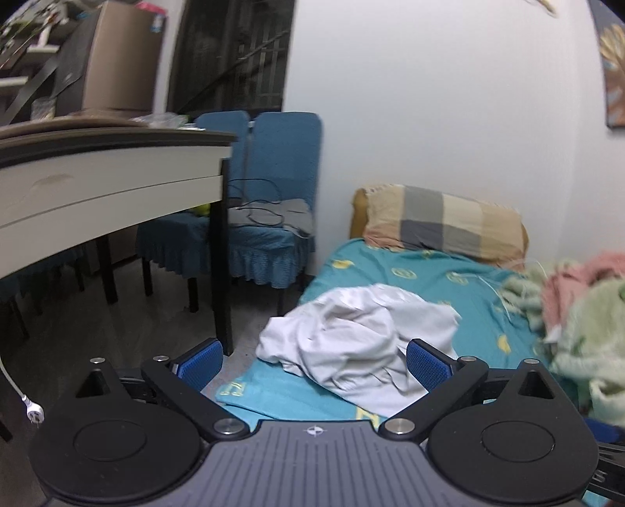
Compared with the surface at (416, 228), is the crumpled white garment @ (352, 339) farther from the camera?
no
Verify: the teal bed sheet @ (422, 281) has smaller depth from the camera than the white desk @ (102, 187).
no
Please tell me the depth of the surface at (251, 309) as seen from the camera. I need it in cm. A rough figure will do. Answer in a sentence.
The depth of the surface at (251, 309) is 135 cm.
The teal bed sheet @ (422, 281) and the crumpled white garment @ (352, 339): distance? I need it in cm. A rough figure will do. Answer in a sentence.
distance from the teal bed sheet @ (422, 281) to the crumpled white garment @ (352, 339) is roughly 49 cm
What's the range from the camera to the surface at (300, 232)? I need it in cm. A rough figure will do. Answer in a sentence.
From the lens, the surface at (300, 232) is about 113 cm away.
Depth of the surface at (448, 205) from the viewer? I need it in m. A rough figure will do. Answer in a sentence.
From the viewpoint of this photo, the surface at (448, 205) is 1.07 m away.
